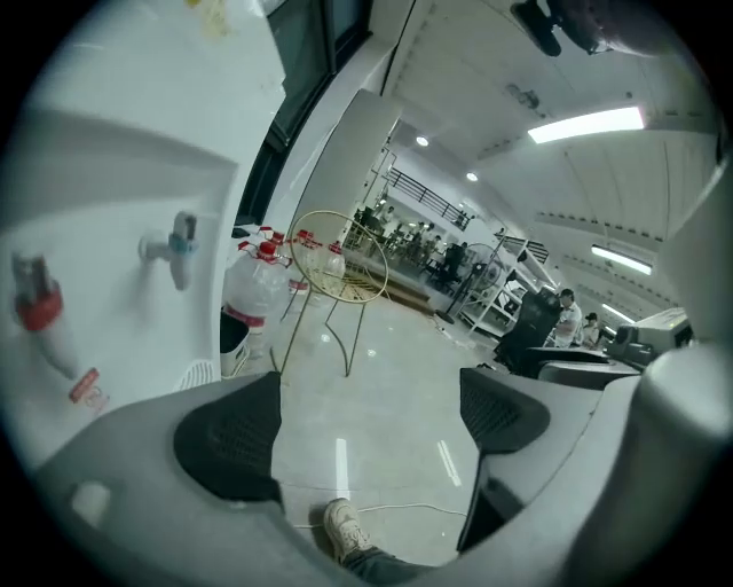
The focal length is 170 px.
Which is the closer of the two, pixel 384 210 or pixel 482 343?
pixel 482 343

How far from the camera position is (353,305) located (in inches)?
68.14

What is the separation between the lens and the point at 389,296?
7.987 feet

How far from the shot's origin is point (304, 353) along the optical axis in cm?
90.0

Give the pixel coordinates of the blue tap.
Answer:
[174, 243]

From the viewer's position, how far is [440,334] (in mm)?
2150

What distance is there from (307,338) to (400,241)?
4.132 metres

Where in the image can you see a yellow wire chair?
[333, 275]

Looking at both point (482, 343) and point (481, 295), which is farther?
point (481, 295)

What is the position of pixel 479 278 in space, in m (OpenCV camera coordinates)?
(2.295, -0.263, 3.248)

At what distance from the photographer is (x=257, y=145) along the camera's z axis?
13.6 cm

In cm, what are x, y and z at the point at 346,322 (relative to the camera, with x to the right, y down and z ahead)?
(-18.6, 26.3, 139.1)

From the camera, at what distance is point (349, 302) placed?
73.0 cm

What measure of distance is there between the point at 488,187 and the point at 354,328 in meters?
4.100

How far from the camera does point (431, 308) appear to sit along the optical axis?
268.3 centimetres

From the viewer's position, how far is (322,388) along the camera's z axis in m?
0.763

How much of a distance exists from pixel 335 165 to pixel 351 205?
36.5 centimetres

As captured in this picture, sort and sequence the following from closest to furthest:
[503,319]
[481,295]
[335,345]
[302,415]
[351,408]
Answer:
[302,415] → [351,408] → [335,345] → [481,295] → [503,319]

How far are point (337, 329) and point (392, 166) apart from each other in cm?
221.1
